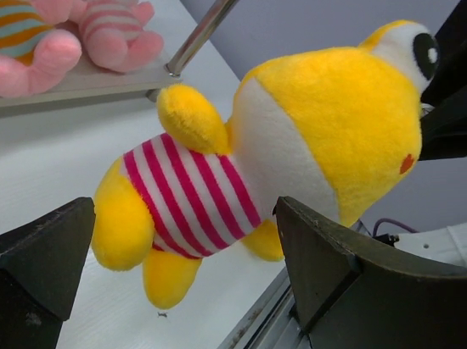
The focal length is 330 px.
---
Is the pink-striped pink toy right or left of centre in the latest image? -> Left.
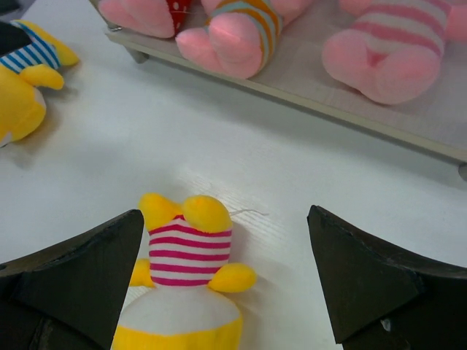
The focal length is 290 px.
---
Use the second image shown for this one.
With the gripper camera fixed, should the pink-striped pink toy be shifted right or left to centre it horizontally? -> Left.
